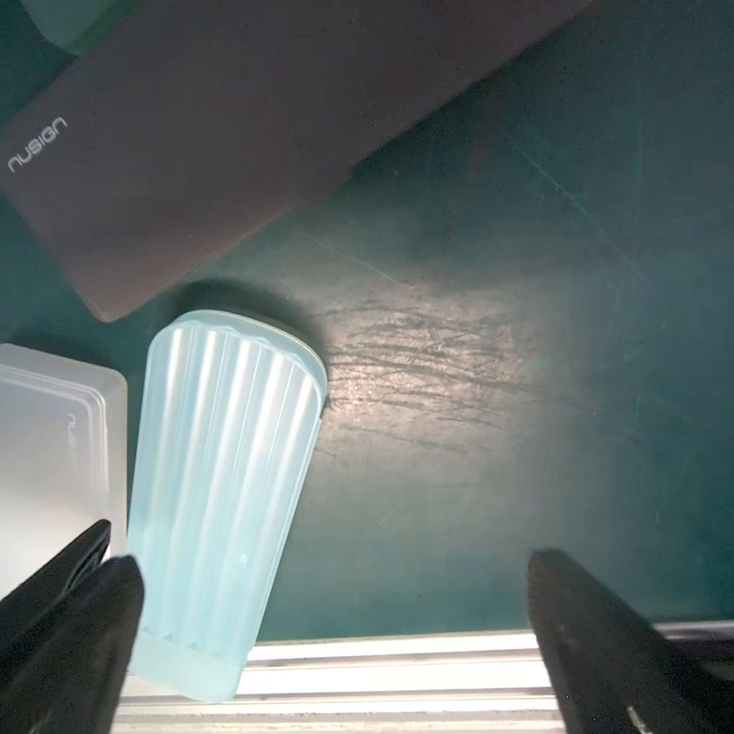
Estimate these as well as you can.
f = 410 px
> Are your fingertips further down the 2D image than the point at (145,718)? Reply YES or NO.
NO
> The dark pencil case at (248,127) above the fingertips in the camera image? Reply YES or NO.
YES
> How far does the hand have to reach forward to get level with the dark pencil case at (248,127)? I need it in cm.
8.5 cm
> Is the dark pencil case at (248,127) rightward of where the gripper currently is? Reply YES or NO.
NO
